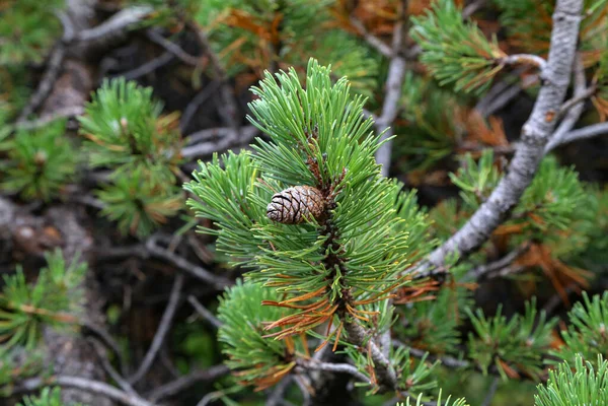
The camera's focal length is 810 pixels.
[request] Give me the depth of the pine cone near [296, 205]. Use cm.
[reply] 47.7 cm
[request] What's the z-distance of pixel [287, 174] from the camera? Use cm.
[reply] 50.6 cm
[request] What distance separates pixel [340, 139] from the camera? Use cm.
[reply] 48.3 cm
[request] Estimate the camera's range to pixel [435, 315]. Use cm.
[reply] 69.5 cm
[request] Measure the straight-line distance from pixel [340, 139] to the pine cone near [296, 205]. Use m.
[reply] 0.048 m
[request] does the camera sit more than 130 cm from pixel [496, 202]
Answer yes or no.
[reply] No
